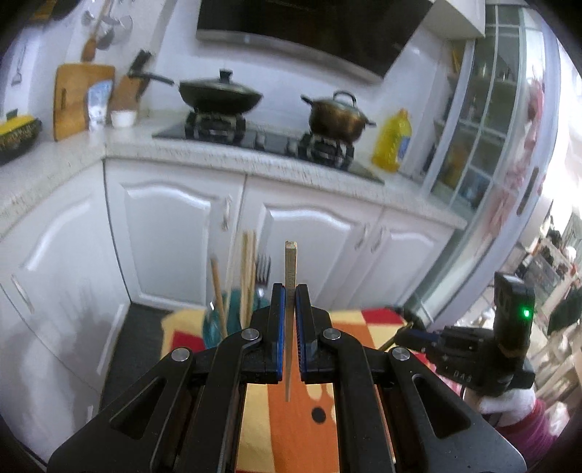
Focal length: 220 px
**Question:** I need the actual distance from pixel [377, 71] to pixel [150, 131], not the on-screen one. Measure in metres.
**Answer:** approximately 0.987 metres

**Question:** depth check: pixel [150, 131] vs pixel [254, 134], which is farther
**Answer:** pixel [254, 134]

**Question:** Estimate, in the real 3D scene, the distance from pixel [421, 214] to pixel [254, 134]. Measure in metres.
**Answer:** approximately 0.684 metres

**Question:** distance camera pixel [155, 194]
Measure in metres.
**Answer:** approximately 0.562 metres

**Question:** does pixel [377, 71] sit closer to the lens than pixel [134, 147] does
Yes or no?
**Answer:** no

